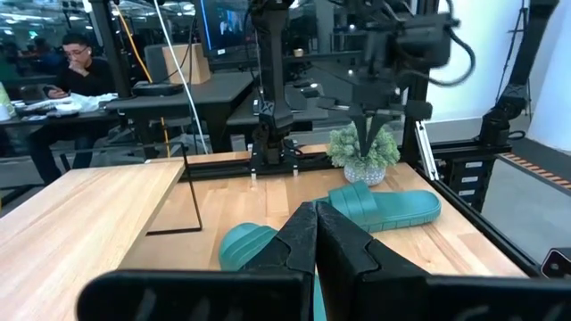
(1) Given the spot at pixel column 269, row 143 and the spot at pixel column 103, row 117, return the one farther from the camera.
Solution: The spot at pixel column 103, row 117.
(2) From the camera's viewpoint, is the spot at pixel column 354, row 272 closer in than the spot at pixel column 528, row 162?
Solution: Yes.
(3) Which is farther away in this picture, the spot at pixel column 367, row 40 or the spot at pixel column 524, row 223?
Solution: The spot at pixel column 524, row 223.
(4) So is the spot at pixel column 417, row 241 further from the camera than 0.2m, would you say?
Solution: Yes.
